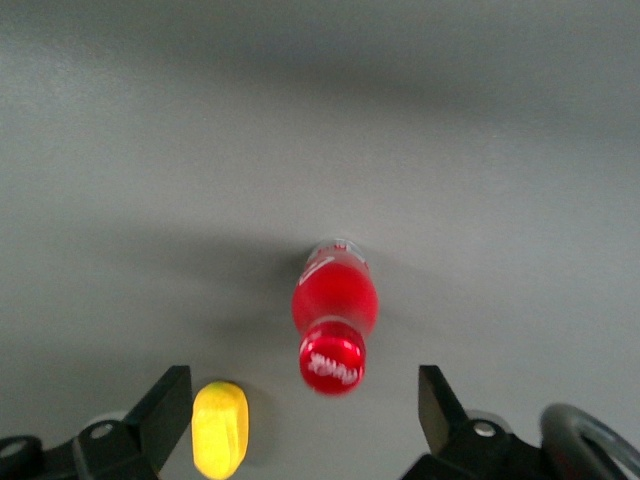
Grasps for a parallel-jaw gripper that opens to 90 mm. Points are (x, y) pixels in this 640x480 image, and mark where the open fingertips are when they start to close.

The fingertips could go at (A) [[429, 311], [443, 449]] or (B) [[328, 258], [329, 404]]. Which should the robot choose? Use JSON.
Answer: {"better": "B", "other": "misses"}

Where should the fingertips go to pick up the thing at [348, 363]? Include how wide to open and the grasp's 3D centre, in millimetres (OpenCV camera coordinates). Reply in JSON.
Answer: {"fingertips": [[279, 334], [386, 333]], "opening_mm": 47, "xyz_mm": [4, 42, 171]}

